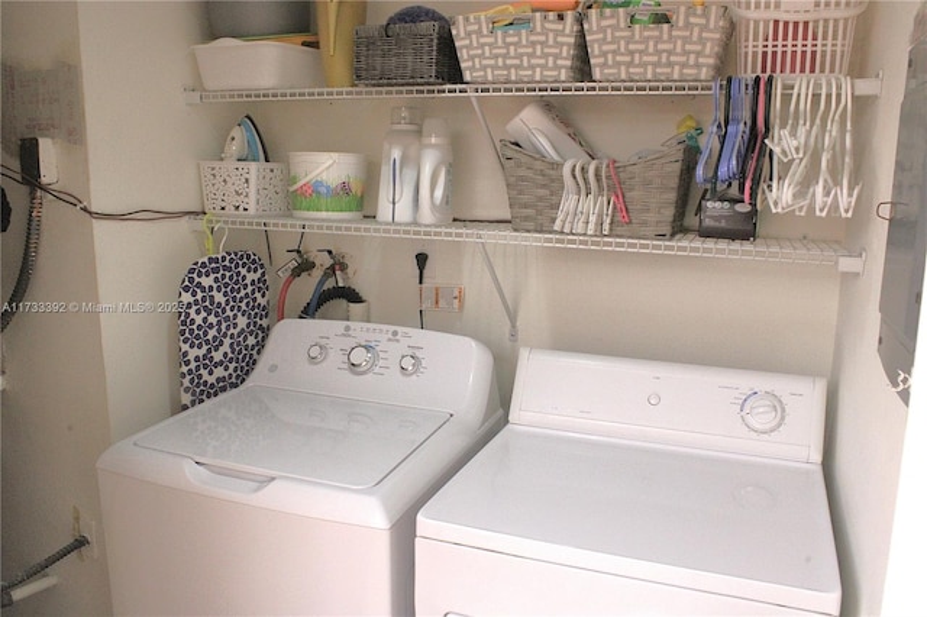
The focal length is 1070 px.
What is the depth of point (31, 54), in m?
2.318
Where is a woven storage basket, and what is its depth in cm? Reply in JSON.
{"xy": [638, 187], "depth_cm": 213.6}
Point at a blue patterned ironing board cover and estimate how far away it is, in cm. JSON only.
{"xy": [220, 323], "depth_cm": 250.6}
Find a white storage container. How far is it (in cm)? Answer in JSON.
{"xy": [258, 65], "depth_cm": 240.3}
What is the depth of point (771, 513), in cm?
192.6
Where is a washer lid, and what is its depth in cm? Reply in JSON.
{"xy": [297, 435], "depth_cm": 219.7}
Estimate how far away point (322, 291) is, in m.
2.683
